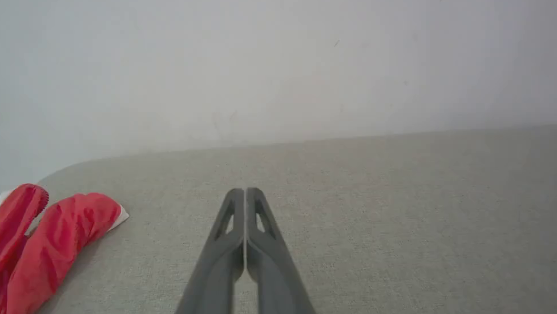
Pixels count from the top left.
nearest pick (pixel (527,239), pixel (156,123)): pixel (527,239)
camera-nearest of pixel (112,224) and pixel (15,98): pixel (112,224)
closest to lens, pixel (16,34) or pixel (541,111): pixel (16,34)
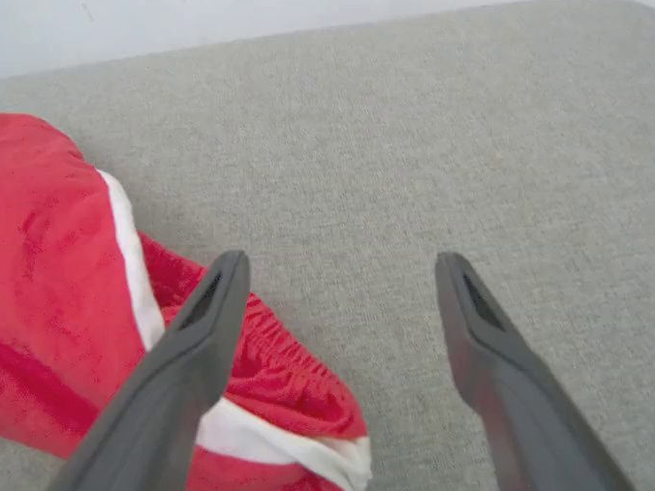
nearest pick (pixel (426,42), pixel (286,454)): pixel (286,454)
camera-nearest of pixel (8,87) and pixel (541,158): pixel (541,158)
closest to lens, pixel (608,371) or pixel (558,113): pixel (608,371)
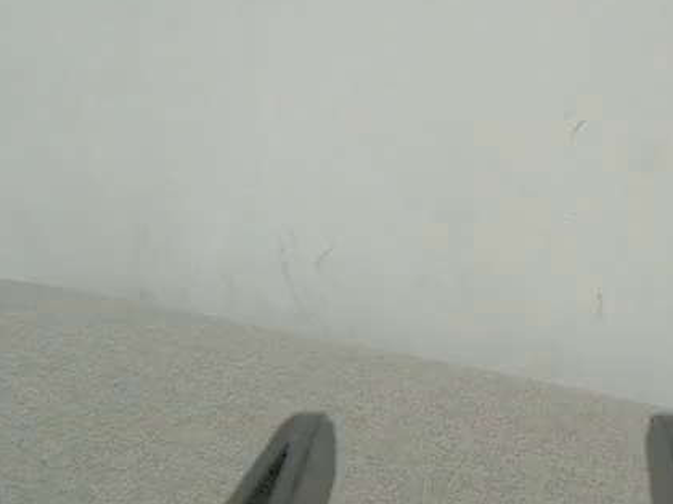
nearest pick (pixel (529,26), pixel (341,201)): pixel (529,26)
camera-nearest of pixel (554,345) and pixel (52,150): pixel (554,345)
